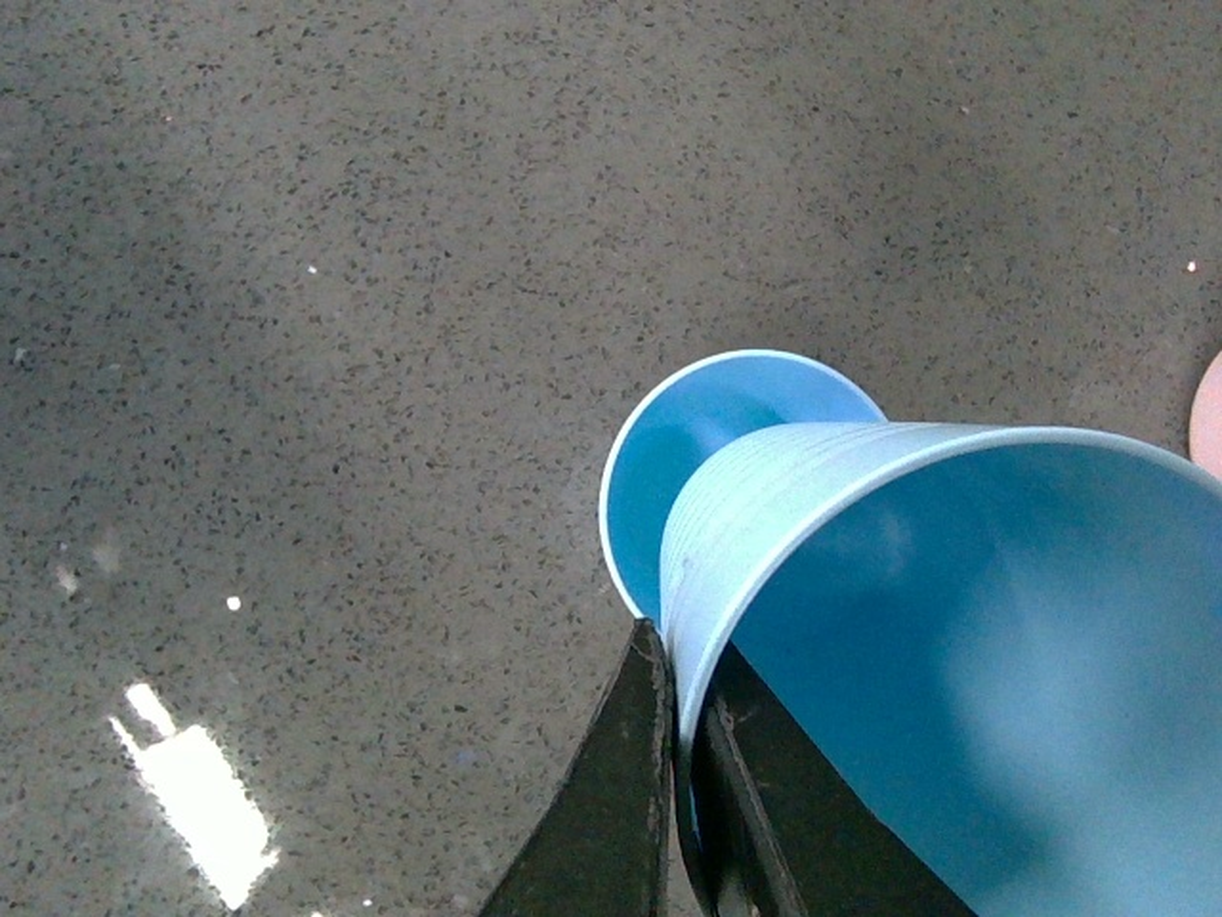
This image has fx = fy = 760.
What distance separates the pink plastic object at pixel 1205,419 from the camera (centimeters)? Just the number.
27.6

